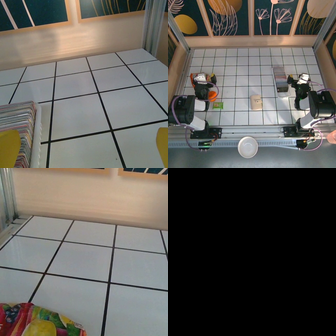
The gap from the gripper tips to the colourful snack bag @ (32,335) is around 4 in.
